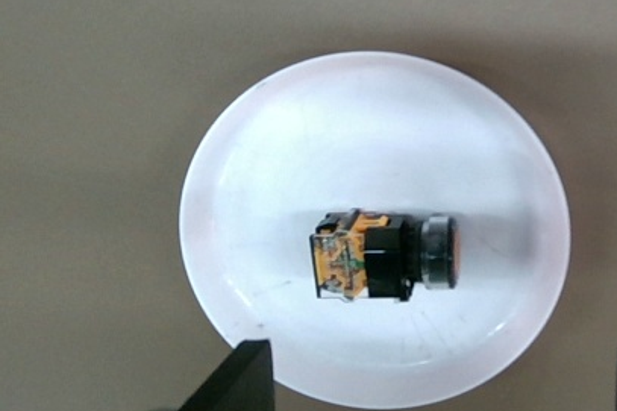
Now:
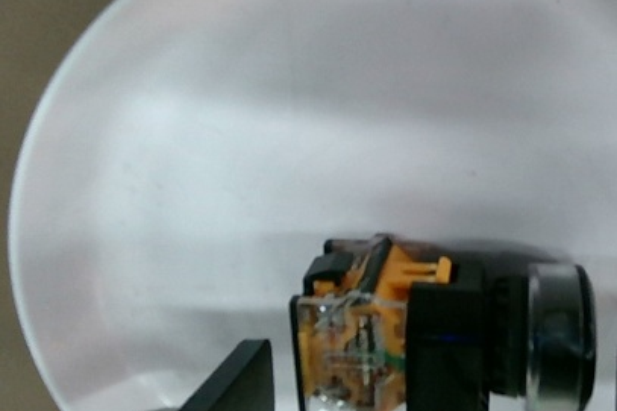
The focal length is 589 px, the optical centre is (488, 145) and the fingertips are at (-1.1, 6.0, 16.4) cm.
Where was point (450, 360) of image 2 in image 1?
[386, 262]
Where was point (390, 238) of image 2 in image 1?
[358, 210]
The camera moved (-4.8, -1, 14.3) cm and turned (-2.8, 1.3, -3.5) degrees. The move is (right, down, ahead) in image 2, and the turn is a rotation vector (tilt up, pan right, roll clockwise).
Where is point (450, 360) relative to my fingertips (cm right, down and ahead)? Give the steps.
In image 1: (386, 262)
Lens distortion: small
Corrected for the turn = (386, 262) rotated by (2.8, -1.3, 3.5) degrees = (367, 226)
Disparity in y = 226 - 360 = -134 px
Pixels from centre = 226 - 145 = 81 px
Depth = (focal length × move down - pixels from centre × move ahead) / disparity = (589 × (-1) - 81 × 14.3) / (-134) = (-589 - 1158.3) / (-134) = -1747.3 / (-134) = 13.0 cm
Right of the camera = (x - centre x) × depth / focal length = (450 - 488) × 13.0 / 589 = -0.8 cm
Down from the camera = (y - centre y) × depth / focal length = (360 - 145) × 13.0 / 589 = 4.7 cm
From the fingertips = (right, down, depth) - fingertips = (-0.8, 4.7, 13.0) - (-1.1, 6.0, 16.4) = (0.3, -1.3, -3.4) cm
Would the fingertips close on that exact spot? maybe
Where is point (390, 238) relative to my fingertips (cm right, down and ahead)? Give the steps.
In image 1: (358, 210)
Lens distortion: small
Corrected for the turn = (358, 210) rotated by (2.8, -1.3, 3.5) degrees = (342, 173)
Disparity in y = 173 - 238 = -65 px
Pixels from centre = 173 - 145 = 28 px
Depth = (focal length × move down - pixels from centre × move ahead) / disparity = (589 × (-1) - 28 × 14.3) / (-65) = (-589 - 400.4) / (-65) = -989.4 / (-65) = 15.2 cm
Right of the camera = (x - centre x) × depth / focal length = (390 - 488) × 15.2 / 589 = -2.5 cm
Down from the camera = (y - centre y) × depth / focal length = (238 - 145) × 15.2 / 589 = 2.4 cm
From the fingertips = (right, down, depth) - fingertips = (-2.5, 2.4, 15.2) - (-1.1, 6.0, 16.4) = (-1.4, -3.6, -1.2) cm
Would the fingertips close on that exact spot? no
